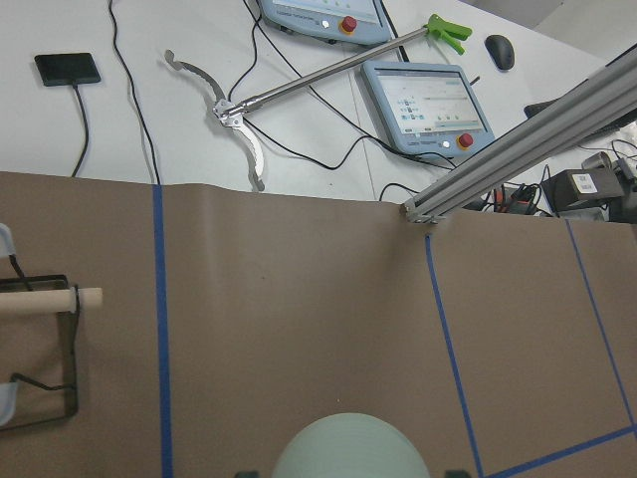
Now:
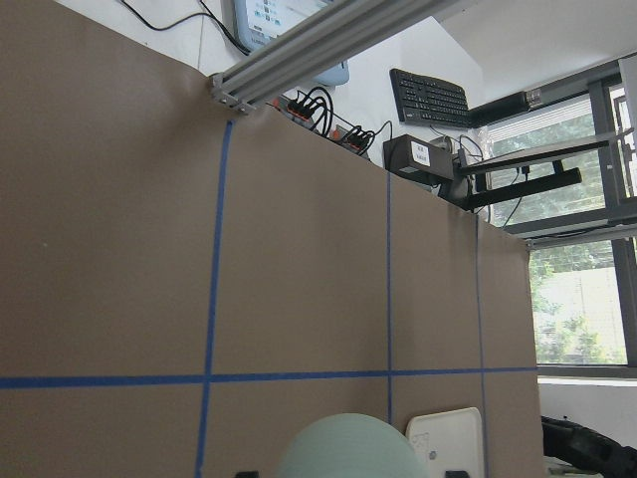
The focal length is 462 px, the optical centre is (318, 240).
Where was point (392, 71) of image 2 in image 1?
[527, 108]
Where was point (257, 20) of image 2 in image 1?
[406, 123]
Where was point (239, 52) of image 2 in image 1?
[398, 157]
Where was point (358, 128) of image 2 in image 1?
[522, 185]
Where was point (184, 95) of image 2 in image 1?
[387, 227]
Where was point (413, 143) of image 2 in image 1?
[575, 176]
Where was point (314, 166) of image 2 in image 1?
[502, 244]
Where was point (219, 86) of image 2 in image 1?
[413, 211]
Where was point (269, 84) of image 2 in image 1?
[461, 199]
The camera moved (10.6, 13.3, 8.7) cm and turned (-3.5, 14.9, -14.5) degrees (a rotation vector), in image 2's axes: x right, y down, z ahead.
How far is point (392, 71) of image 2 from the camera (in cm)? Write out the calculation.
Match in image 1: (527, 108)
Lens distortion: small
Corrected for the turn = (527, 108) rotated by (3.5, -14.9, 14.5) degrees = (425, 128)
Disparity in y = 128 - 71 = 57 px
Pixels from centre = 128 - 240 = -112 px
Depth = (focal length * move down - pixels from centre * move ahead) / disparity = (462 * 13.3 - (-112) * 8.7) / 57 = (6144.6 - (-974.4)) / 57 = 7119 / 57 = 124.9 cm
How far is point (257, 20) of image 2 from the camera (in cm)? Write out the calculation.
Match in image 1: (406, 123)
Lens distortion: small
Corrected for the turn = (406, 123) rotated by (3.5, -14.9, 14.5) degrees = (316, 106)
Disparity in y = 106 - 20 = 86 px
Pixels from centre = 106 - 240 = -134 px
Depth = (focal length * move down - pixels from centre * move ahead) / disparity = (462 * 13.3 - (-134) * 8.7) / 86 = (6144.6 - (-1165.8)) / 86 = 7310.4 / 86 = 85.0 cm
